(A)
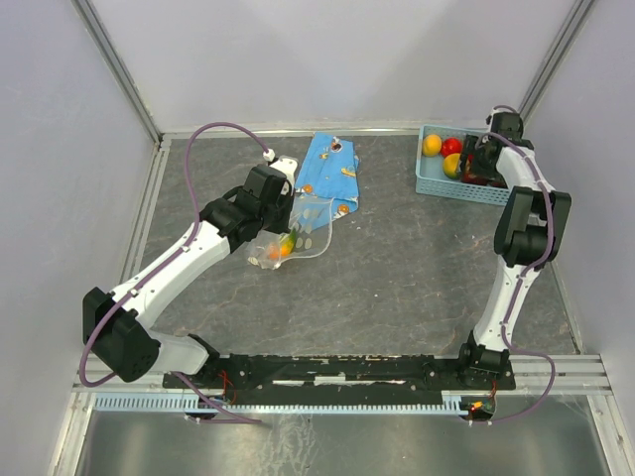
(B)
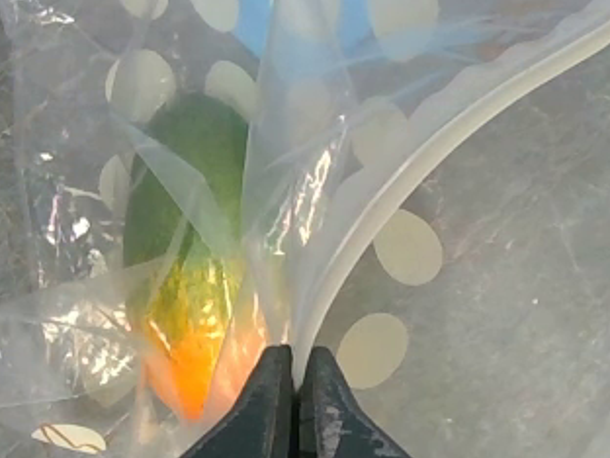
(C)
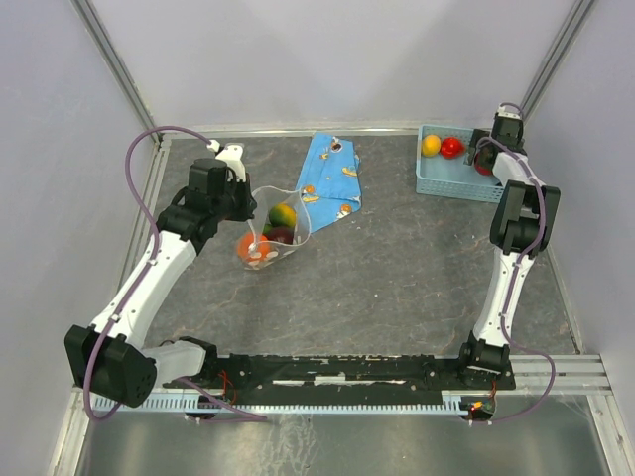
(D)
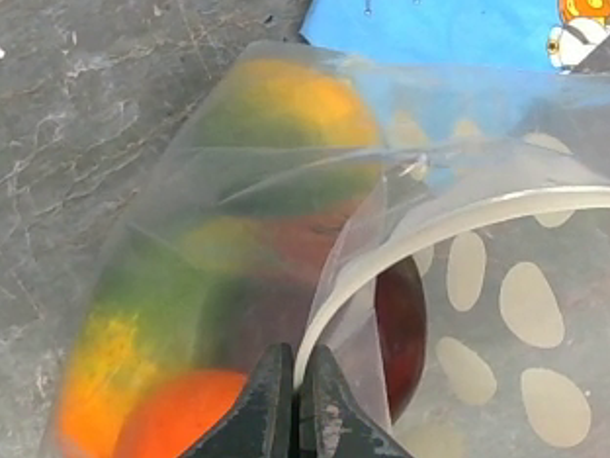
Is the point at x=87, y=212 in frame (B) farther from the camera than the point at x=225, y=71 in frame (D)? no
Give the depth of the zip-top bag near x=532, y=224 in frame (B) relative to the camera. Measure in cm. 32.8
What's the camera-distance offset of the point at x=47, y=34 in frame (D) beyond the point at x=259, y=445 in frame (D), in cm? 25.3
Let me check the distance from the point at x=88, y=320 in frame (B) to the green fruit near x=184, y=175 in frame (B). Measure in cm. 7.1
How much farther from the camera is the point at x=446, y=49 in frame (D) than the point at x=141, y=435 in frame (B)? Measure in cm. 6.6
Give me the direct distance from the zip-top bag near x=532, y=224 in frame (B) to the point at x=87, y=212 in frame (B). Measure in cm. 18.8
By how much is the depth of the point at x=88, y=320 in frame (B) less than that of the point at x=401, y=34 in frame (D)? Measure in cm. 6.8
